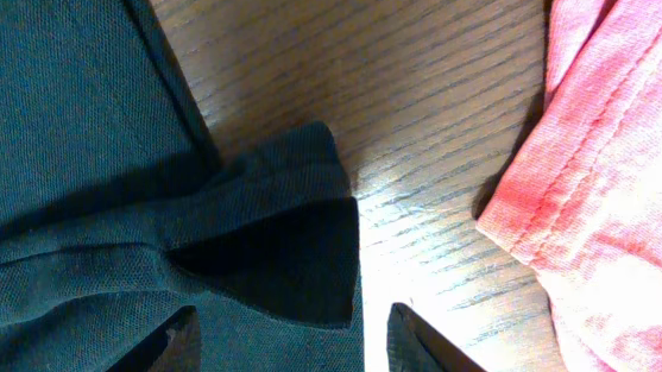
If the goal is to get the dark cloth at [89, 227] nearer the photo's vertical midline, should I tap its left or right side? Left
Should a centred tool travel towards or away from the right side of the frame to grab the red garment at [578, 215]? Towards
